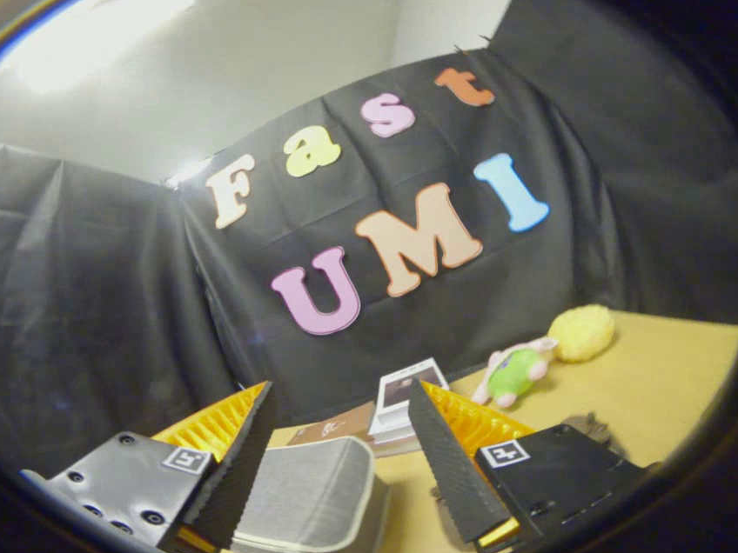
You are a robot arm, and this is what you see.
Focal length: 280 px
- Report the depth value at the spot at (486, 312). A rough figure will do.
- Somewhere near 37 in.
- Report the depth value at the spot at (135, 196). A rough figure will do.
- Somewhere near 36 in.
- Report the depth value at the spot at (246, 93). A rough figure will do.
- Somewhere near 40 in.
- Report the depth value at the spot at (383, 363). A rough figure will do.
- Somewhere near 39 in.
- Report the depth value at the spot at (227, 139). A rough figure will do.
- Somewhere near 47 in.
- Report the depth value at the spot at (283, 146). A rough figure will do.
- Somewhere near 43 in.
